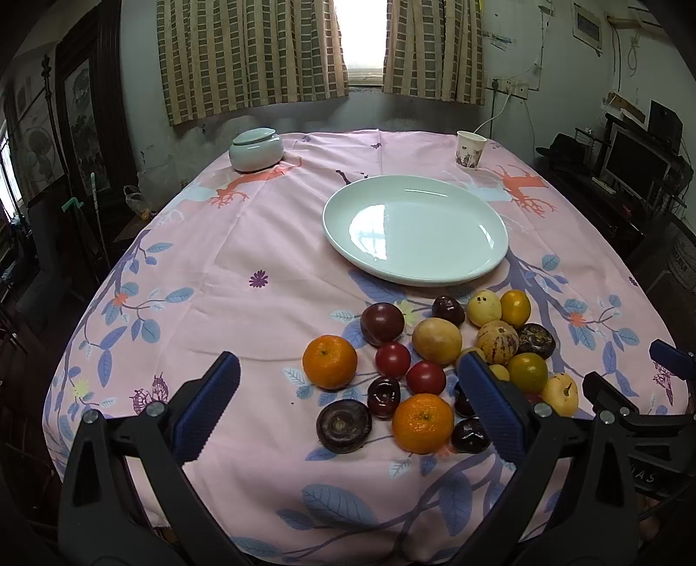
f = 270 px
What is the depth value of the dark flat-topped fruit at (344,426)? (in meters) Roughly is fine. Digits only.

0.17

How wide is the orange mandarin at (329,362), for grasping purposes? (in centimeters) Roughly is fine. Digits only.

4

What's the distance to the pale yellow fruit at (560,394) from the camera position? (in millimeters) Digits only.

159

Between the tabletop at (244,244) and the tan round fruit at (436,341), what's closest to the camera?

tan round fruit

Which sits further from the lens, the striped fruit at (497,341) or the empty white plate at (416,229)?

empty white plate

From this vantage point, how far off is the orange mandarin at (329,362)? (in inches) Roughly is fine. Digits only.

8

